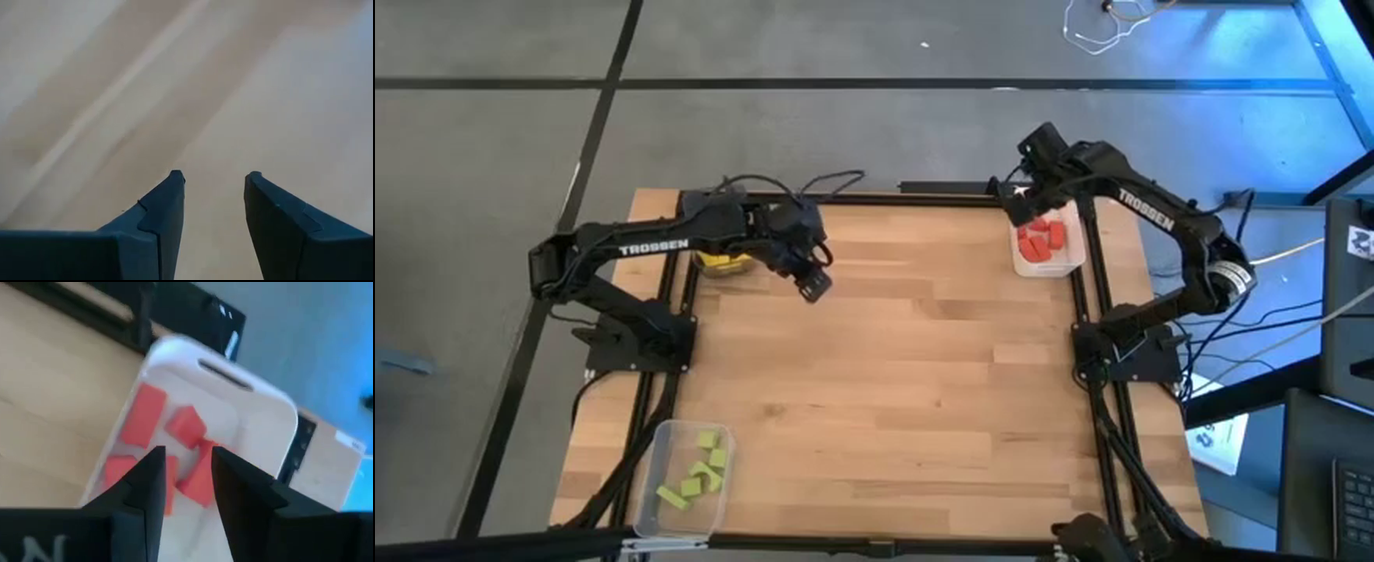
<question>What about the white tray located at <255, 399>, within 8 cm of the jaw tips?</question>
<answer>No.</answer>
